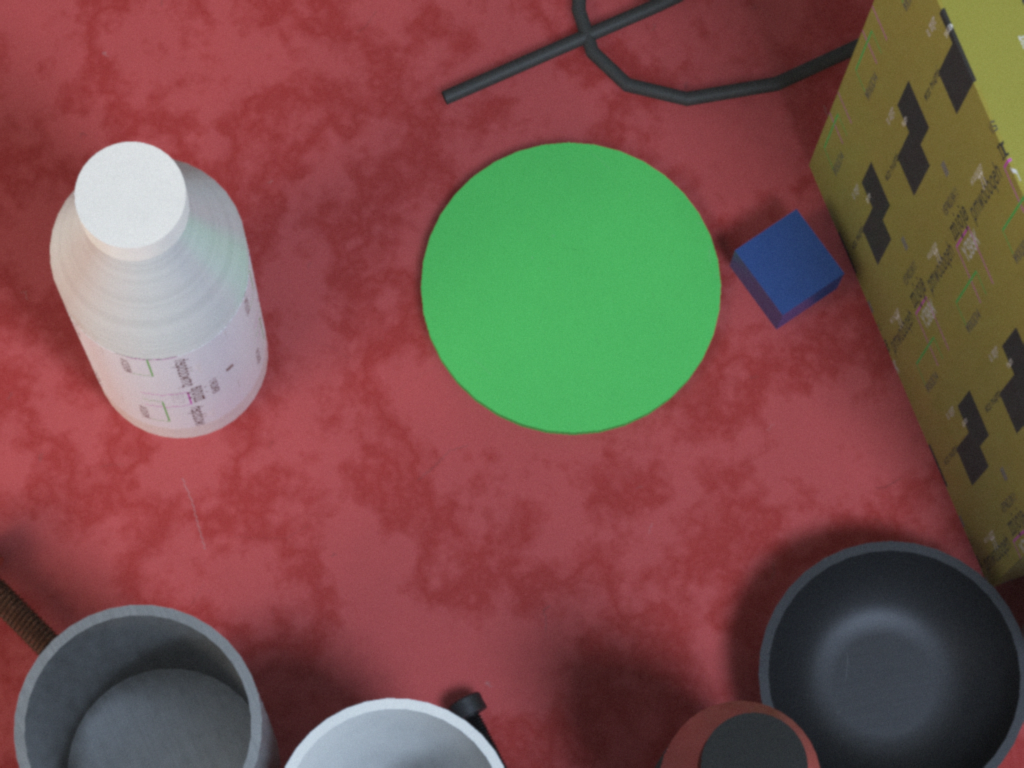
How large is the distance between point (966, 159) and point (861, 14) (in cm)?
20.9

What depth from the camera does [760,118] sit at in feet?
3.431

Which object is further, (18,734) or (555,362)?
(555,362)

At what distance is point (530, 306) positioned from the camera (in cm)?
102.5

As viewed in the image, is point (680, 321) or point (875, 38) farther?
point (680, 321)

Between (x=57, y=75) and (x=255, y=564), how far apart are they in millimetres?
179

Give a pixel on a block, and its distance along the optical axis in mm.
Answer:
(786, 269), 1014 mm

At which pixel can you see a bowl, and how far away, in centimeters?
(896,661), 100.1 centimeters

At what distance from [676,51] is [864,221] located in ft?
0.327

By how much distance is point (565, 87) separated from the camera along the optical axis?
1.047 m

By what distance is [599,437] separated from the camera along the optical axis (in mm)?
1019

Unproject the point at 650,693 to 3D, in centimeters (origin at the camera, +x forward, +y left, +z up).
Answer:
(100.1, -4.4, -9.9)

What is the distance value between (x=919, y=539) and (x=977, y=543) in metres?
0.020

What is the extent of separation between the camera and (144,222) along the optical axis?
845 millimetres

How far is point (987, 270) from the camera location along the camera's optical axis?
2.873 ft

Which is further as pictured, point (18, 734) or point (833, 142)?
point (833, 142)

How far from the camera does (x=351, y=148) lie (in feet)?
3.412

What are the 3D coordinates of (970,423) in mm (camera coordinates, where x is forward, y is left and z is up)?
(957, -140, -12)

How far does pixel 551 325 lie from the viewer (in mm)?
1023
